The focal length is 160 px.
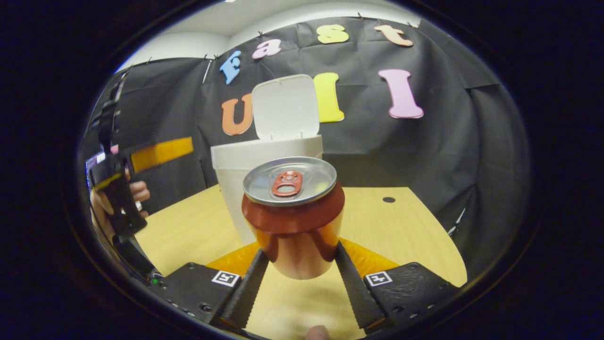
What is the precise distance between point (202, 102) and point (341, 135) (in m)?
1.184

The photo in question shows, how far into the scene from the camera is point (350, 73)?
55.1cm

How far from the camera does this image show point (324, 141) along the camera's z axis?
694 mm

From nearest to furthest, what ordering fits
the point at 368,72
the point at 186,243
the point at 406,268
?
the point at 406,268 → the point at 186,243 → the point at 368,72

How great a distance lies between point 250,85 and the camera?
2.502 ft

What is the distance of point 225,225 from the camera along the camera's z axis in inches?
17.14

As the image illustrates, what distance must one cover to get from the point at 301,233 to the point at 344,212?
0.454m

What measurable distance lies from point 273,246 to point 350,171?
0.648 metres

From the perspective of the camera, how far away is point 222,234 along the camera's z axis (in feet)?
1.254

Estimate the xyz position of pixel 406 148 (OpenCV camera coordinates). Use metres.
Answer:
(0.457, -0.138, 0.551)

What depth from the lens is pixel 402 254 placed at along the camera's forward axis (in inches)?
10.03

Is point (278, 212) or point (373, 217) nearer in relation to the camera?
point (278, 212)

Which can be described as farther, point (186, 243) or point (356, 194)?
point (356, 194)

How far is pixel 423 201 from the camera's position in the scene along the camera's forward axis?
0.576 m

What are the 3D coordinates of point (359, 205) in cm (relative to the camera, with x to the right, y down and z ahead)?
(20.7, 12.4, 52.6)

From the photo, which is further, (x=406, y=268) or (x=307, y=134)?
(x=307, y=134)

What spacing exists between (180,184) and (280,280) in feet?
3.697

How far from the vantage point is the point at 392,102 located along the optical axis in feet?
1.670

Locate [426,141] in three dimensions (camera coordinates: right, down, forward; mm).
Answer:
(554, -174, 496)

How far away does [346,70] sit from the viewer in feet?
1.815

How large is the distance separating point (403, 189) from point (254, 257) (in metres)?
0.716

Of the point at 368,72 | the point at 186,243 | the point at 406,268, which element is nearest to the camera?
the point at 406,268

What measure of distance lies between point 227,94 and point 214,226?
3.287 feet
